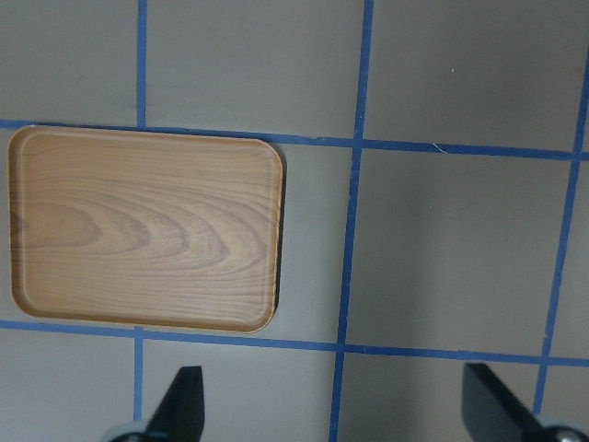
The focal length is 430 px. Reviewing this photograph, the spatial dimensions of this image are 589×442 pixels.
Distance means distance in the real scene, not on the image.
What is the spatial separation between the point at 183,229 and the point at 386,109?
0.878ft

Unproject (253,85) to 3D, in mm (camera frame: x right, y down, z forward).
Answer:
(-48, -152, 473)

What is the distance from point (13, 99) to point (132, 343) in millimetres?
312

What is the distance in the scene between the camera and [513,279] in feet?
1.628

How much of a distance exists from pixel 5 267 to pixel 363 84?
471mm

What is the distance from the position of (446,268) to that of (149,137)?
37.2 cm

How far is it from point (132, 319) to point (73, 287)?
0.258ft

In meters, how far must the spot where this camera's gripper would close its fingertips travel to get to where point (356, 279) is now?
0.345

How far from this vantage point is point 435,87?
18.45 inches

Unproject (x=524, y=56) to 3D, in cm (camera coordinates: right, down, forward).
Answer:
(24.6, -18.0, 46.2)

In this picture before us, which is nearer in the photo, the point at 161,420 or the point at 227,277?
the point at 161,420

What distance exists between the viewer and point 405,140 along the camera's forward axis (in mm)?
477

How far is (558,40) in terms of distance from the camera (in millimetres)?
459

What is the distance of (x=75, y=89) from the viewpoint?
1.569 feet

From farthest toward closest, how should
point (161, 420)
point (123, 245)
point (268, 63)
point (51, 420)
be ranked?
point (51, 420) > point (123, 245) > point (268, 63) > point (161, 420)

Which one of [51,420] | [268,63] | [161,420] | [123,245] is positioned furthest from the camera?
[51,420]

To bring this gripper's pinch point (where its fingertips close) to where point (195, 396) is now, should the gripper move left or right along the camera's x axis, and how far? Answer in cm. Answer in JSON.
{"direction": "left", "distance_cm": 4.5}

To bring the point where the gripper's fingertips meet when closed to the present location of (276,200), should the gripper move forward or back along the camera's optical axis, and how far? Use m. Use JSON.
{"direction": "forward", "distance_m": 0.328}

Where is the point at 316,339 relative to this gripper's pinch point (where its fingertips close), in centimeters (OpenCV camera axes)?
(1.1, 8.2, 35.2)

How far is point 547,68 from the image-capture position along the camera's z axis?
46.3 cm

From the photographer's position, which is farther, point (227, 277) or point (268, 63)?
point (227, 277)

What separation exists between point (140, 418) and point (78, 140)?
345 mm

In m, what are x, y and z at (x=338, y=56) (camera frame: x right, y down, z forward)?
(0.045, -0.182, 0.467)

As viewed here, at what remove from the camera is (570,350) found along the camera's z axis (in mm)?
507

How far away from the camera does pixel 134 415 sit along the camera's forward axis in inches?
20.92

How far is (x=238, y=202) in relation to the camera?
0.490m

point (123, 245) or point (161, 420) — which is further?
point (123, 245)
